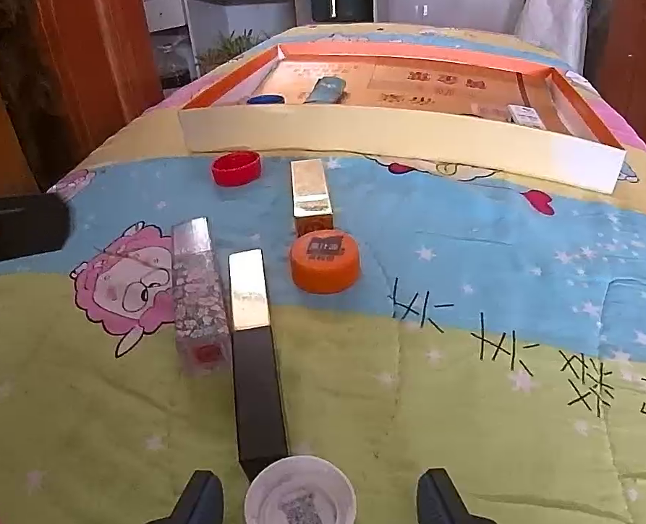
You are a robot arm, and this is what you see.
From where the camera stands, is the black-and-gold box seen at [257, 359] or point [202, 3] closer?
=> The black-and-gold box seen at [257, 359].
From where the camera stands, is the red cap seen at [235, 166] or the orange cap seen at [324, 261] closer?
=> The orange cap.
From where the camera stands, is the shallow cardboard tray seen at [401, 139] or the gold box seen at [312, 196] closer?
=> The gold box.
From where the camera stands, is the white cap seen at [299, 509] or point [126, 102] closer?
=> The white cap seen at [299, 509].
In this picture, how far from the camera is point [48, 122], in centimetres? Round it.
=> About 33 centimetres.
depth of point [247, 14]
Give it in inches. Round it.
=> About 76 inches.
